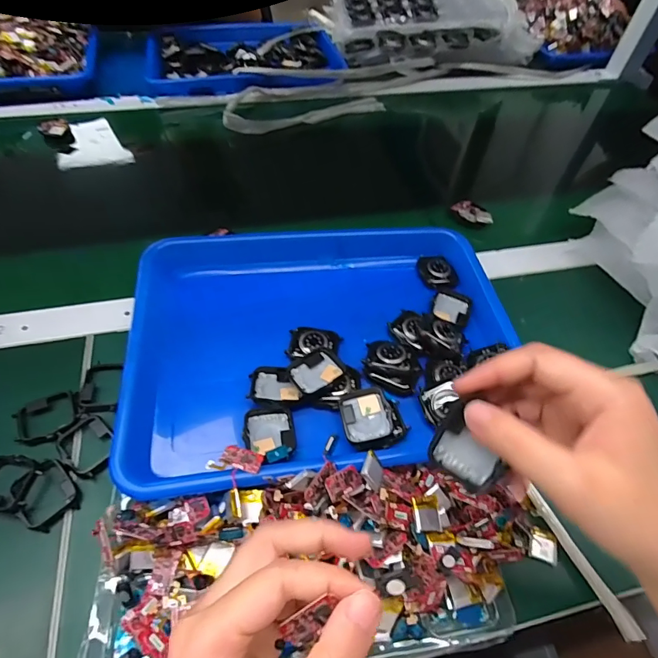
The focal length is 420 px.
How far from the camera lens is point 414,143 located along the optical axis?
1.902 meters

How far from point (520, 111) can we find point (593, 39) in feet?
3.054

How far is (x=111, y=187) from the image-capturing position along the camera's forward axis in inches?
42.11

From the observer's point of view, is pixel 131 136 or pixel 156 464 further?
pixel 131 136

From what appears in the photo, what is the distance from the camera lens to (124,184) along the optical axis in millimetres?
1063

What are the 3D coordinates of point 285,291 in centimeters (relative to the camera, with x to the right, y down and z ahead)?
(-4.7, -4.0, 45.3)

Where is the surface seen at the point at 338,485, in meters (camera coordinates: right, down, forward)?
(0.006, 0.101, 0.272)

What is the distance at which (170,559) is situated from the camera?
0.264 m

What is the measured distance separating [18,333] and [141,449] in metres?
0.194

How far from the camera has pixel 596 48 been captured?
0.770 meters

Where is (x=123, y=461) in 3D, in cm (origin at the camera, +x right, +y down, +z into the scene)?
(-14.0, 9.0, 28.8)

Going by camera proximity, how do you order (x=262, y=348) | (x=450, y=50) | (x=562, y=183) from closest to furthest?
(x=262, y=348), (x=450, y=50), (x=562, y=183)

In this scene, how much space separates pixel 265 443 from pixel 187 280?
17.9 cm

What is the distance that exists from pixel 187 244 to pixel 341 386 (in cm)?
20.2

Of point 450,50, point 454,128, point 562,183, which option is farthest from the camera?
point 454,128

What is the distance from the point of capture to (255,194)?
209.7cm

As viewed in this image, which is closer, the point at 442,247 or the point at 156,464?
the point at 156,464

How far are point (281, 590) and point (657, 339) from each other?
1.335 ft

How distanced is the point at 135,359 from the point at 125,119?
905 mm

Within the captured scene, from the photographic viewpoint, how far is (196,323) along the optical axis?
1.291 ft

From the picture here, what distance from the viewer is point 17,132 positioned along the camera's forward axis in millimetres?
695

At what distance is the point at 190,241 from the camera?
0.410 metres

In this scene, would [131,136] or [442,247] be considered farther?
[131,136]
